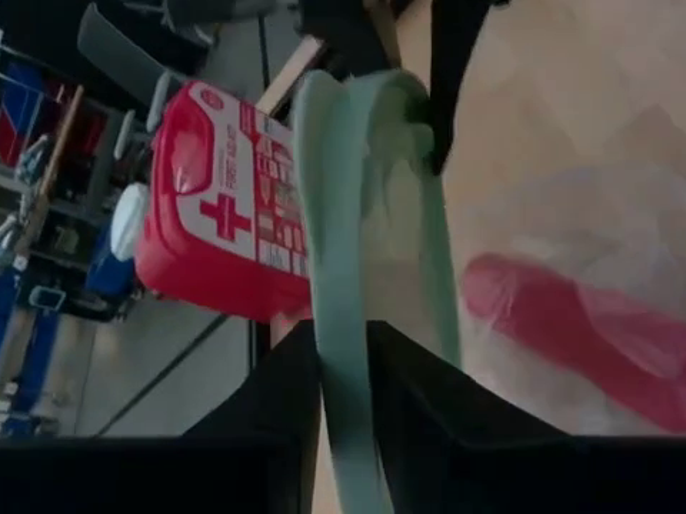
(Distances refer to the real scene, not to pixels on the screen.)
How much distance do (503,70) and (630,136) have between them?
4.87 inches

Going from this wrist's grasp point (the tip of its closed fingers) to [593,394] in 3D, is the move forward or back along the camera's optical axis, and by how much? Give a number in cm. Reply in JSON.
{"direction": "forward", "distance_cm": 13.4}

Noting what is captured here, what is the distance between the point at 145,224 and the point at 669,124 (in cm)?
37.3

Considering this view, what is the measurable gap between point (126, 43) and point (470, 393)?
216.4cm

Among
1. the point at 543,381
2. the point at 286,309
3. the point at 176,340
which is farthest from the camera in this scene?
the point at 176,340

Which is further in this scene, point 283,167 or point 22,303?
point 22,303

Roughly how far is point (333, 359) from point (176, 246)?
0.31 meters

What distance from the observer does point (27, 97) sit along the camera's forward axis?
3.79m

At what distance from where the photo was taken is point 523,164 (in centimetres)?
32.2

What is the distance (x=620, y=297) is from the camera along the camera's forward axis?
0.817 feet

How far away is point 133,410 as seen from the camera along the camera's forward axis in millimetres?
3069

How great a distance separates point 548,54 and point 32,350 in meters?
4.83

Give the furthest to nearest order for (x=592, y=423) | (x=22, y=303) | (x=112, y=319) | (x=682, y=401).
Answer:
(x=112, y=319) > (x=22, y=303) > (x=592, y=423) > (x=682, y=401)

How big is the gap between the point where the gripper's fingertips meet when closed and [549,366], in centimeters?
19.7

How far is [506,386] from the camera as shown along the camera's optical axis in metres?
0.28

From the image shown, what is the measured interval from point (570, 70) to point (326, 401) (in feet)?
1.02

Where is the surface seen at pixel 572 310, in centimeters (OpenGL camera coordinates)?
(12.7, -3.0, -26.6)

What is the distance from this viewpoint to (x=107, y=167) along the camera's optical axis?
3398 millimetres

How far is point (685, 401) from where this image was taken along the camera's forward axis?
0.21 m

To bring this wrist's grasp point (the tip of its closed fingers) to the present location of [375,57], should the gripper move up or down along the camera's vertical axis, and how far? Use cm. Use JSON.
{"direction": "up", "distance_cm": 9.6}

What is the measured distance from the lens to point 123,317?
3.94 meters

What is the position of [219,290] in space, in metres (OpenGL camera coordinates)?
(-0.115, -0.031, -0.422)

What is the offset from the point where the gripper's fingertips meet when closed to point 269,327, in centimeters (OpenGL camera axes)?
(-8.4, -5.8, -39.8)

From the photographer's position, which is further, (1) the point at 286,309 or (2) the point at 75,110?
(2) the point at 75,110

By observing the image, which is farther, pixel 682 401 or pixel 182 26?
pixel 682 401

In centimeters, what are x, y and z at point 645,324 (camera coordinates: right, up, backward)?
(14.8, -3.3, -23.7)

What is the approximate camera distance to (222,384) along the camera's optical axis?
2.21 m
